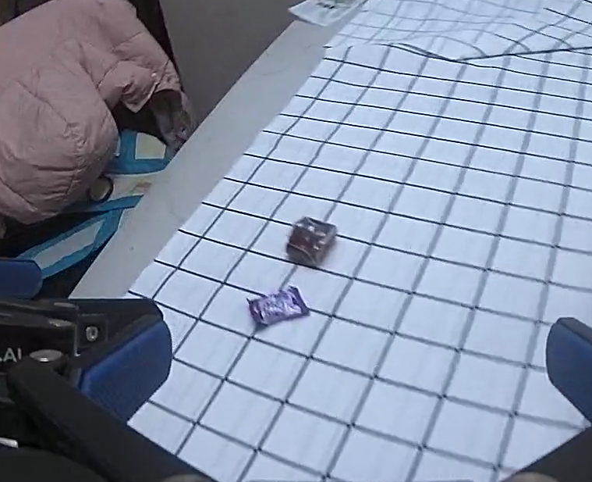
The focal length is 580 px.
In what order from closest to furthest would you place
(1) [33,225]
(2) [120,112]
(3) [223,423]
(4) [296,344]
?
(3) [223,423] → (4) [296,344] → (1) [33,225] → (2) [120,112]

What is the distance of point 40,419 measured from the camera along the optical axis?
0.077 meters

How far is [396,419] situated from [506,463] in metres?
0.076

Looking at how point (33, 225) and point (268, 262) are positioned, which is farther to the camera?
point (33, 225)

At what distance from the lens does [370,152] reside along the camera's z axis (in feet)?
1.841

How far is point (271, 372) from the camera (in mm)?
402

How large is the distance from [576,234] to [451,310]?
13.1cm

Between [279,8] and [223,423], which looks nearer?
[223,423]

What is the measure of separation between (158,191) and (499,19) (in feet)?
1.663

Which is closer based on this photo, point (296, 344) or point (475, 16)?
point (296, 344)

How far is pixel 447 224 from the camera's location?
47.4 centimetres

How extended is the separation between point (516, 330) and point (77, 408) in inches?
14.37

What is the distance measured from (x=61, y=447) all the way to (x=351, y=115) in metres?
0.570

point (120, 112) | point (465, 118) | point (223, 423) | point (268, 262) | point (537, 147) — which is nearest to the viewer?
point (223, 423)

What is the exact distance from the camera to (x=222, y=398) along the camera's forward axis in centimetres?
39.3

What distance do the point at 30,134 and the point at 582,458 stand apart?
998 mm

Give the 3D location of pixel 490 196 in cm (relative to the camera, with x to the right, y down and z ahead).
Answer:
(17.0, -3.8, 48.7)

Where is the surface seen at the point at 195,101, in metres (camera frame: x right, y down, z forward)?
(-0.262, -0.349, 1.442)

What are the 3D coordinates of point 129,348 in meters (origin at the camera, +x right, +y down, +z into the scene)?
(-0.033, 0.021, 0.110)

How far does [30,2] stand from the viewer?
2839mm

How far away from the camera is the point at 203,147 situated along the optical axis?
0.618m

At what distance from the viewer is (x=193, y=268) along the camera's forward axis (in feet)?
1.599

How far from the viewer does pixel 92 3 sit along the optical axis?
1016 mm
